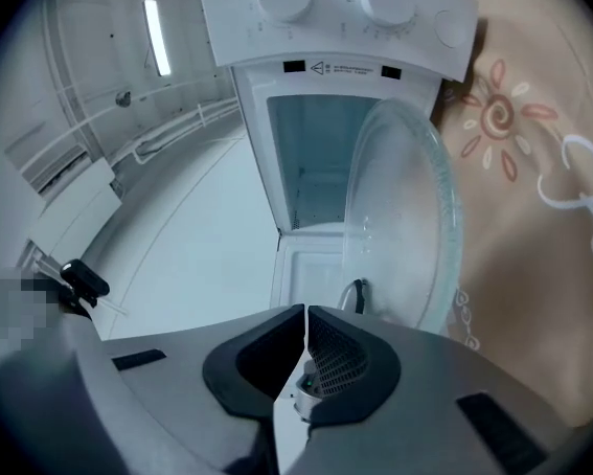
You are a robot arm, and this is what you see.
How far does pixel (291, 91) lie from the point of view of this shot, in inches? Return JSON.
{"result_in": 5.4}
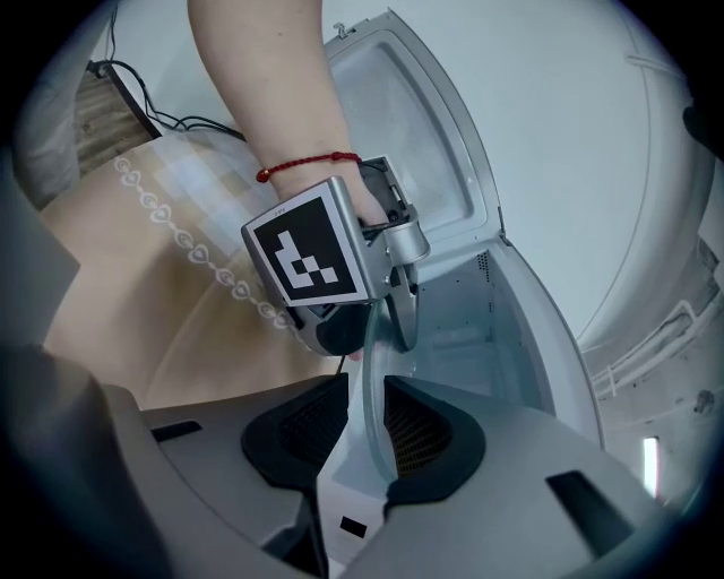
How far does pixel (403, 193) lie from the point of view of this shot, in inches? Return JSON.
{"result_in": 4.8}
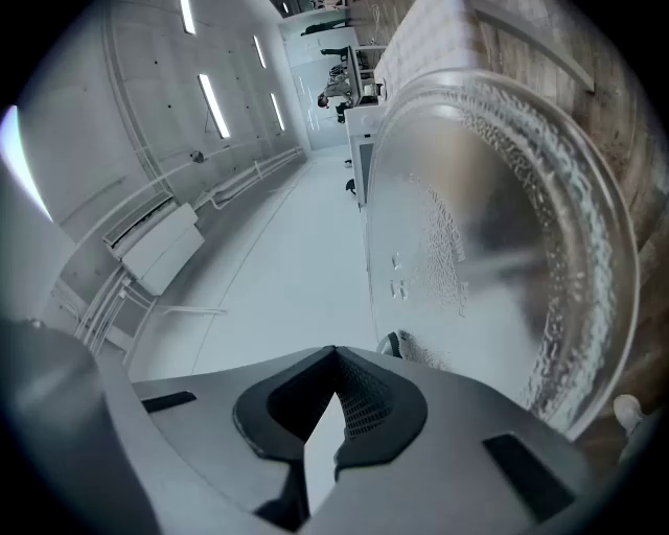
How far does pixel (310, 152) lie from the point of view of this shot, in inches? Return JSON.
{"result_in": 175.5}
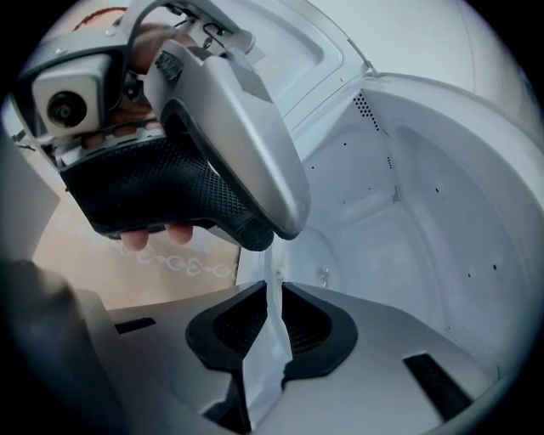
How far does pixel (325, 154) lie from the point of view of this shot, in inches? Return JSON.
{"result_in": 6.6}
